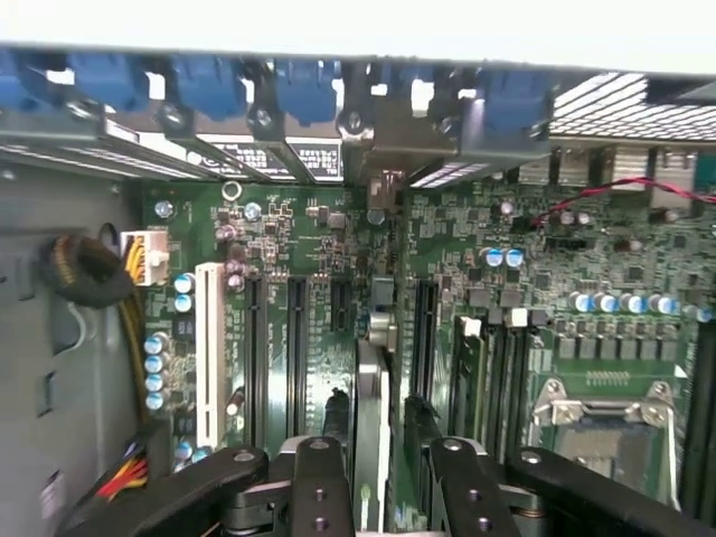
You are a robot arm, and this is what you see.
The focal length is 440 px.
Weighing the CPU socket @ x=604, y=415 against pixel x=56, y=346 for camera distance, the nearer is pixel x=56, y=346.
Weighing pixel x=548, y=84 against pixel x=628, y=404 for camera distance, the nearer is pixel x=548, y=84.
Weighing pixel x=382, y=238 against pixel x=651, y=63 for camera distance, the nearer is pixel x=651, y=63.
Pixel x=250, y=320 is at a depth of 21 centimetres.
